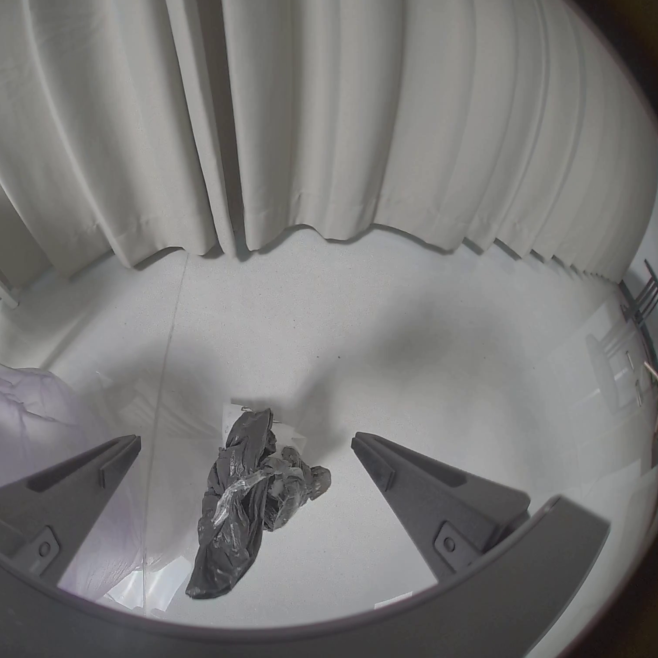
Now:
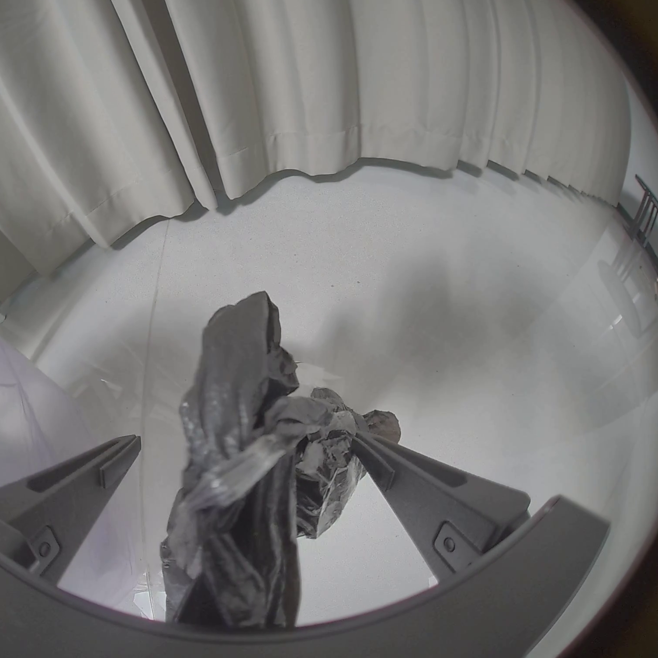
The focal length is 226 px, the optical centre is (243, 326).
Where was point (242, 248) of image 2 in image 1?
[251, 301]
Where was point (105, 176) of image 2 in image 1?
[138, 203]
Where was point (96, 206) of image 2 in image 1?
[125, 229]
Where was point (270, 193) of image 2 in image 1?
[284, 245]
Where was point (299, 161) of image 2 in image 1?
[317, 221]
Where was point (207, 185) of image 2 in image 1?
[230, 236]
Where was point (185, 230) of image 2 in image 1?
[202, 268]
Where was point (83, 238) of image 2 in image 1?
[105, 248]
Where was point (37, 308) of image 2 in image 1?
[55, 308]
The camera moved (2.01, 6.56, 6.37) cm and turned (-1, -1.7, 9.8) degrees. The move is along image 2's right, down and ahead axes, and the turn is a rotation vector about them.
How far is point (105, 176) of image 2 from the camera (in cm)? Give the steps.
Match in image 1: (138, 203)
Lens distortion: too large to triangulate
Depth by eye ≈ 33.2 cm
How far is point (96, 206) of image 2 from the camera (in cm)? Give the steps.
Match in image 1: (125, 229)
Lens distortion: too large to triangulate
Depth by eye ≈ 35.4 cm
